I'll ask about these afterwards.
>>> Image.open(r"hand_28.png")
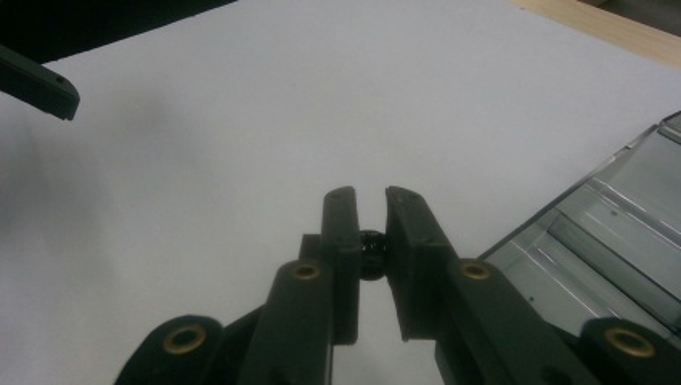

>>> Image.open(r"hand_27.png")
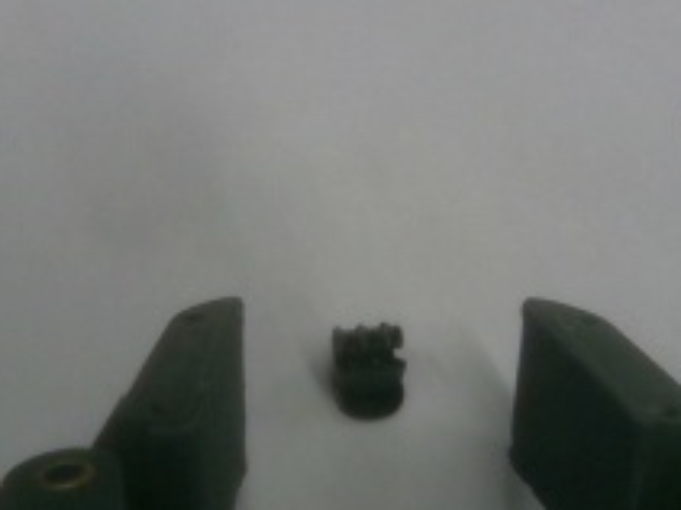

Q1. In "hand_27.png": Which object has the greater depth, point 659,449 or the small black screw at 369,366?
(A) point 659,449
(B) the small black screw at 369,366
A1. (B) the small black screw at 369,366

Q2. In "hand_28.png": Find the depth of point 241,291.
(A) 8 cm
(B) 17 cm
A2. (B) 17 cm

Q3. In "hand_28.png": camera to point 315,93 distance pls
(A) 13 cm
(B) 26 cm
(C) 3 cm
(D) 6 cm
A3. (B) 26 cm

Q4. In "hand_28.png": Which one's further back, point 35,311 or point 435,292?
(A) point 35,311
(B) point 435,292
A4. (A) point 35,311

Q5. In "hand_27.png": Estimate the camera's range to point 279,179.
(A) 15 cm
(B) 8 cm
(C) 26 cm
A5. (A) 15 cm

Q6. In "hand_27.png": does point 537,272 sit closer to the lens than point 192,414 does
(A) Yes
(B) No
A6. (B) No

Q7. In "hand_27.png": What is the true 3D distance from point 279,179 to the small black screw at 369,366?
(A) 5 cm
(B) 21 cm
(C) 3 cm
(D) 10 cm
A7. (A) 5 cm

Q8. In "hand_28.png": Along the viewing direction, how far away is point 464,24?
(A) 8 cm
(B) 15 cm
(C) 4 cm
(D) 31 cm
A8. (D) 31 cm

